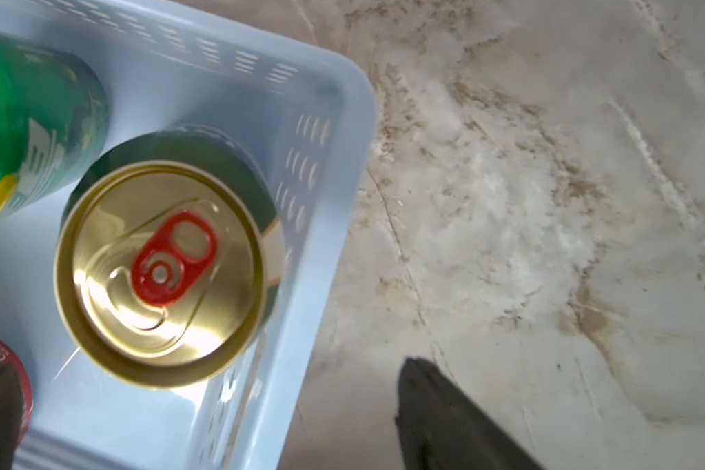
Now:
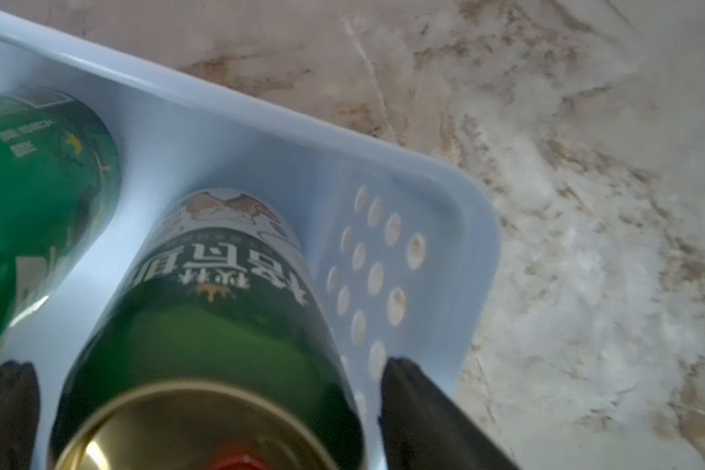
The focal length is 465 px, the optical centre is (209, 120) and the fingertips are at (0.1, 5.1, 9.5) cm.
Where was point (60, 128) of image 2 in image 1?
[61, 61]
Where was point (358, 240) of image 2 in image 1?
[296, 152]
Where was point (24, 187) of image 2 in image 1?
[35, 79]
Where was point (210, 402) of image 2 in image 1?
[169, 178]
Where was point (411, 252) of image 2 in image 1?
[322, 136]
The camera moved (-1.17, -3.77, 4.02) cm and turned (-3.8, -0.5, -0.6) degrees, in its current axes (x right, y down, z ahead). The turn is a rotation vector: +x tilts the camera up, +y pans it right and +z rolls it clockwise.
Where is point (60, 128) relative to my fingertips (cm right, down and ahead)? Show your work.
Match in image 1: (61, 61)
Lens distortion: small
With the camera's turn undone = (61, 61) rotated by (3.8, 0.5, 0.6) degrees = (65, 28)
Parallax in y = 28 - 128 = -100 px
Pixels from centre = 28 - 120 = -92 px
Depth = (focal length * move down - pixels from centre * move ahead) / parallax = (465 * (-3.77) - (-92) * 4.02) / (-100) = (-1753.05 - (-369.84)) / (-100) = -1383.21 / (-100) = 13.8 cm
Right of the camera = (x - centre x) * depth / focal length = (60 - 209) * 13.8 / 465 = -4.4 cm
Down from the camera = (y - centre y) * depth / focal length = (128 - 120) * 13.8 / 465 = 0.2 cm
Offset = (right, down, depth) - fingertips = (-4.4, 0.2, 13.8) - (0.1, 5.1, 9.5) = (-4.5, -4.9, 4.3) cm
If I closed now, would that point be between the fingertips? no
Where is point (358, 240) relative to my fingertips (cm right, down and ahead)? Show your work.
Match in image 1: (296, 152)
Lens distortion: small
With the camera's turn undone = (296, 152) rotated by (3.8, 0.5, 0.6) degrees = (300, 122)
Parallax in y = 122 - 240 = -118 px
Pixels from centre = 122 - 120 = 2 px
Depth = (focal length * move down - pixels from centre * move ahead) / parallax = (465 * (-3.77) - 2 * 4.02) / (-118) = (-1753.05 - 8.04) / (-118) = -1761.09 / (-118) = 14.9 cm
Right of the camera: about 4.8 cm
Down from the camera: about 3.6 cm
Offset = (right, down, depth) - fingertips = (4.8, 3.6, 14.9) - (0.1, 5.1, 9.5) = (4.7, -1.5, 5.4) cm
If I closed now, would that point be between the fingertips? no
